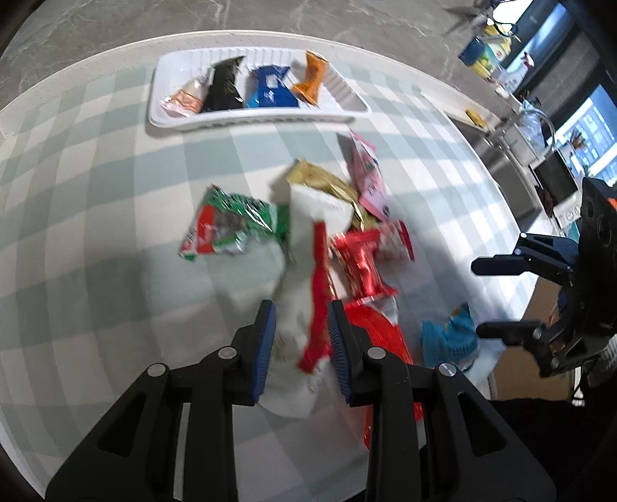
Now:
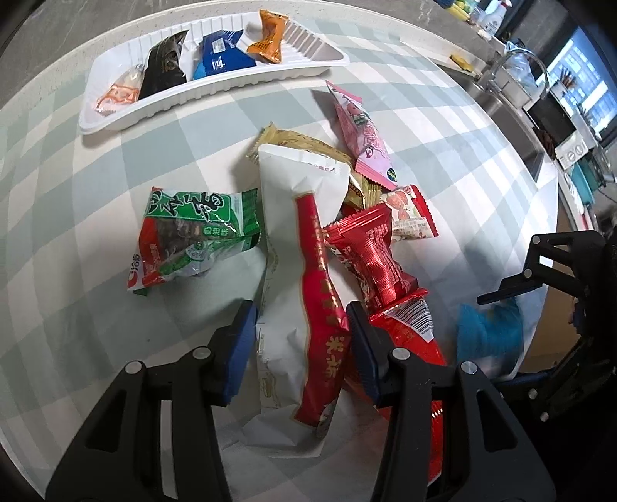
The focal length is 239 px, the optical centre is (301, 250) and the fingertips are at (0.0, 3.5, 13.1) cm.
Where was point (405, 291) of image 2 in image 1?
[382, 290]
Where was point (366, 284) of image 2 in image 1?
[355, 281]
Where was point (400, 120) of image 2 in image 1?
[403, 168]
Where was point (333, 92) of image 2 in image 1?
[353, 139]
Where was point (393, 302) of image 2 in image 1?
[372, 295]
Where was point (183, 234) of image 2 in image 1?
[232, 223]
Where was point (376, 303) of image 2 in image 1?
[359, 295]
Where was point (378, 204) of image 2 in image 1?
[372, 229]
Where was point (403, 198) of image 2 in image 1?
[391, 229]
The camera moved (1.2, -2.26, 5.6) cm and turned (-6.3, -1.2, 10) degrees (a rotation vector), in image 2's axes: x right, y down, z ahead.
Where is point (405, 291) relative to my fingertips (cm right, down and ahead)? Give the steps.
In image 1: (382, 290)
Lens distortion: small
Without the rotation = (382, 290) rotated by (6.3, 1.2, -10) degrees = (390, 249)
Disparity in y = 249 − 291 = -42 px
Pixels from centre = 249 − 250 = -1 px
Depth = (focal length × move down − pixels from centre × move ahead) ÷ disparity = (239 × (-2.26) − (-1) × 5.6) ÷ (-42) = (-540.14 − (-5.6)) ÷ (-42) = -534.54 ÷ (-42) = 12.7 cm
Right of the camera ≈ 6.0 cm
Down from the camera ≈ 2.4 cm
Offset = (right, down, depth) − fingertips = (6.0, 2.4, 12.7) − (0.0, 3.5, 13.1) = (6.0, -1.1, -0.4) cm
Between the fingers? no
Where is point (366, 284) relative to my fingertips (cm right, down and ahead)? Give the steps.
In image 1: (355, 281)
Lens distortion: small
Without the rotation = (355, 281) rotated by (6.3, 1.2, -10) degrees = (362, 245)
Disparity in y = 245 − 284 = -39 px
Pixels from centre = 245 − 250 = -5 px
Depth = (focal length × move down − pixels from centre × move ahead) ÷ disparity = (239 × (-2.26) − (-5) × 5.6) ÷ (-39) = (-540.14 − (-28)) ÷ (-39) = -512.14 ÷ (-39) = 13.1 cm
Right of the camera ≈ 3.7 cm
Down from the camera ≈ 2.0 cm
Offset = (right, down, depth) − fingertips = (3.7, 2.0, 13.1) − (0.0, 3.5, 13.1) = (3.7, -1.5, 0.0) cm
Between the fingers? maybe
